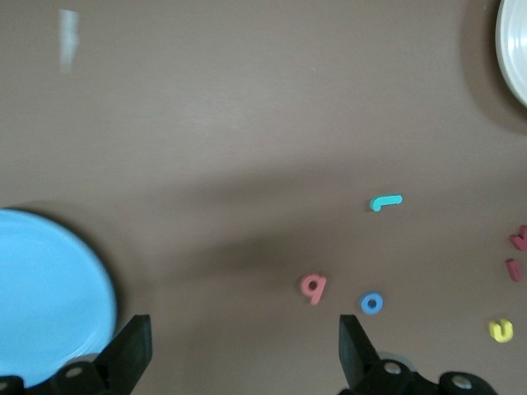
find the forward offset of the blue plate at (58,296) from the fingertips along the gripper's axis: 153 mm
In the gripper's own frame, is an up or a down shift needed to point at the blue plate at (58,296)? down
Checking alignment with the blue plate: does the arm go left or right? left
